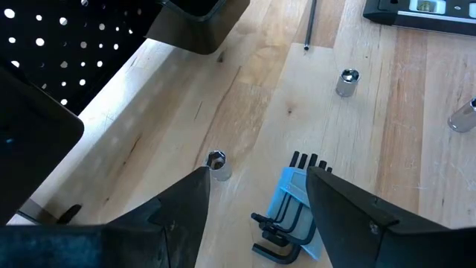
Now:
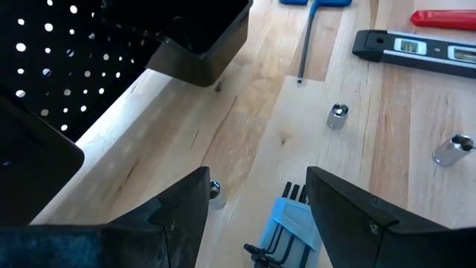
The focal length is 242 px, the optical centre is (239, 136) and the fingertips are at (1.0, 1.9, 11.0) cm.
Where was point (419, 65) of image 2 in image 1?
[436, 27]
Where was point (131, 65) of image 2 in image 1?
[129, 36]
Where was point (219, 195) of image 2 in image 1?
[224, 166]
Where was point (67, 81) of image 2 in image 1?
[62, 52]
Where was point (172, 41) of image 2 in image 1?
[170, 2]
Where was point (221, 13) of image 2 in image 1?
out of view
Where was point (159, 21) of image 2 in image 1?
out of view
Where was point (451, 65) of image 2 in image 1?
[472, 24]
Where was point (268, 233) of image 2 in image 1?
[276, 202]
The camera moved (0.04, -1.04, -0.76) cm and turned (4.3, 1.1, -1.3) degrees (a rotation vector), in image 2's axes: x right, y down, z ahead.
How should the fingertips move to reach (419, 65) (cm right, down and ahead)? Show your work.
Same point in image 1: (436, 27)
Lens distortion: small, but there's too little parallax to triangulate reliably
Depth by eye ~ 26.1 cm
Right of the camera ~ 19.7 cm
Down from the camera ~ -7.7 cm
Offset = (right, down, depth) - fingertips = (19.7, -7.7, 26.1) - (1.0, 1.9, 11.0) = (18.7, -9.6, 15.1) cm
Would the fingertips close on that exact spot? no
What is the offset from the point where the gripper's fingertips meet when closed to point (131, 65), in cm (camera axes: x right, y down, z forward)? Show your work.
Same point in image 1: (129, 36)
Lens distortion: small
Without the rotation = (129, 36) rotated by (-4.3, -1.1, 1.3) degrees = (129, 53)
Parallax in y = 53 - 65 = -12 px
Pixels from centre = 53 - 136 = -83 px
Depth = (focal length * move down - pixels from centre * move ahead) / parallax = (242 * (-1.04) - (-83) * (-0.76)) / (-12) = (-251.68 - 63.08) / (-12) = -314.76 / (-12) = 26.2 cm
Right of the camera = (x - centre x) * depth / focal length = (131 - 239) * 26.2 / 242 = -11.7 cm
Down from the camera = (y - centre y) * depth / focal length = (65 - 136) * 26.2 / 242 = -7.7 cm
Offset = (right, down, depth) - fingertips = (-11.7, -7.7, 26.2) - (1.0, 1.9, 11.0) = (-12.7, -9.6, 15.2) cm
Would the fingertips close on that exact spot? no
